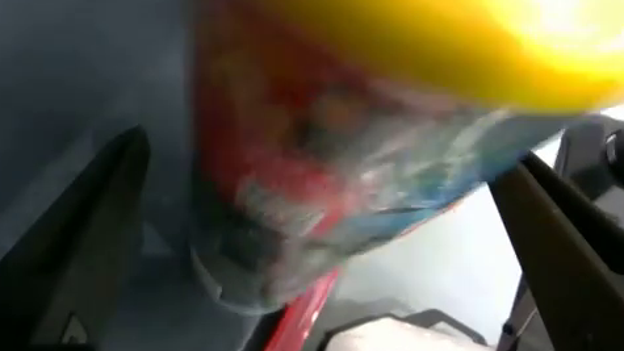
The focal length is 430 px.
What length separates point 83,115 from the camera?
231 millimetres

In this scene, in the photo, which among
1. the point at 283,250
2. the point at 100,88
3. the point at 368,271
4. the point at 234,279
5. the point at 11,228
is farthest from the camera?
the point at 368,271

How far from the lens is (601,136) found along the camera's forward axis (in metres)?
0.512

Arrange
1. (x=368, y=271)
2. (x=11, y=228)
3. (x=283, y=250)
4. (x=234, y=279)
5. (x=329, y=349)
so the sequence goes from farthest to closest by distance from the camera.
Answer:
(x=368, y=271) → (x=329, y=349) → (x=11, y=228) → (x=234, y=279) → (x=283, y=250)

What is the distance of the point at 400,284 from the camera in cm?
129.8

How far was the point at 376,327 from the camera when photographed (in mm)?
984

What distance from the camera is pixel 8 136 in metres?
0.218

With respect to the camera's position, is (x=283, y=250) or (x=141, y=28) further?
(x=141, y=28)

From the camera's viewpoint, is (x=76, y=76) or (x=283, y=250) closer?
(x=283, y=250)

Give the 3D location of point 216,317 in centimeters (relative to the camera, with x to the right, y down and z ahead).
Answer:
(-4.7, 6.9, 20.7)

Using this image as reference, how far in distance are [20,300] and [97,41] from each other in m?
0.223

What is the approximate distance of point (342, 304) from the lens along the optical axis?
4.018ft

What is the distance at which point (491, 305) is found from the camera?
1.301 meters

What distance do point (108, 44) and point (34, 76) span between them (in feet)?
0.149

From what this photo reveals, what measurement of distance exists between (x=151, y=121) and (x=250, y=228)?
15.4cm

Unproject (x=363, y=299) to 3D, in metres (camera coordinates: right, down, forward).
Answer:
(0.141, 0.352, 1.249)

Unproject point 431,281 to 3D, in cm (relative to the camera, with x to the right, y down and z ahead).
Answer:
(35.4, 32.0, 132.9)

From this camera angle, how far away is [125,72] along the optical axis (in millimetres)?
246

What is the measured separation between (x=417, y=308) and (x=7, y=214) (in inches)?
48.08

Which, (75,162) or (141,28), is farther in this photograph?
(141,28)

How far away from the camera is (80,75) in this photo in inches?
9.41

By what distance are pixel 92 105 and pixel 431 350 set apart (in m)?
0.965
